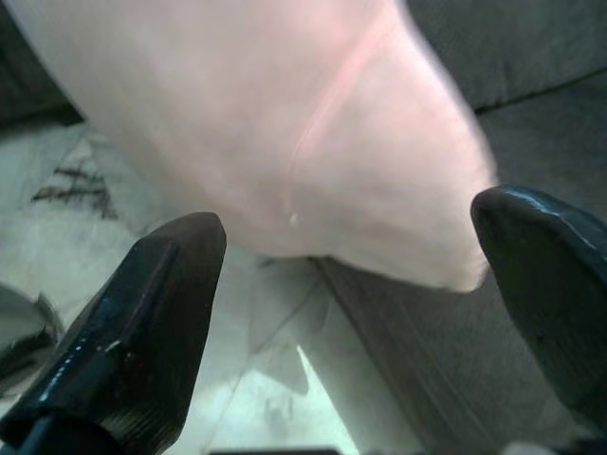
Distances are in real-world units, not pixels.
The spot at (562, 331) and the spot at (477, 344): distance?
0.325 m
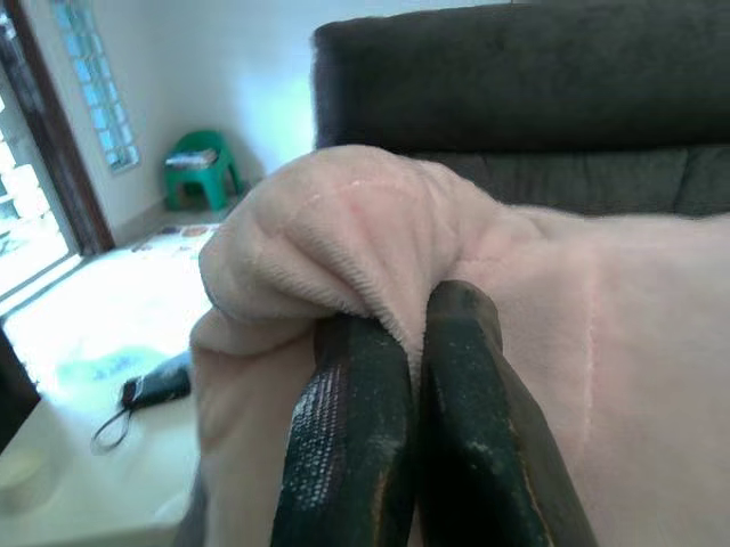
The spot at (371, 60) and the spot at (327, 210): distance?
0.763 m
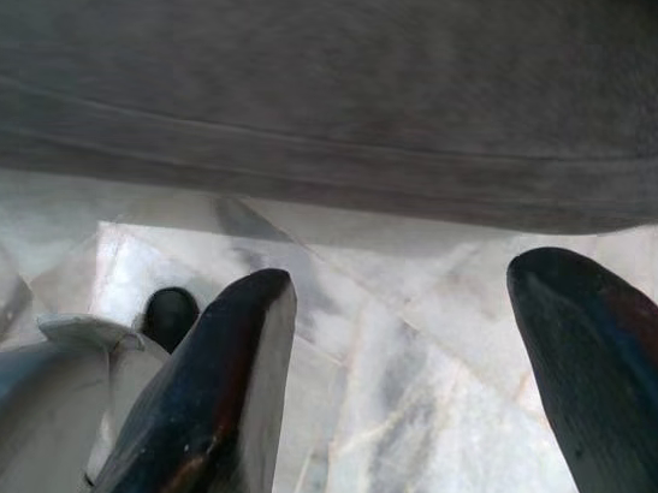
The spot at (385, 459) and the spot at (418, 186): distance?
0.488 m
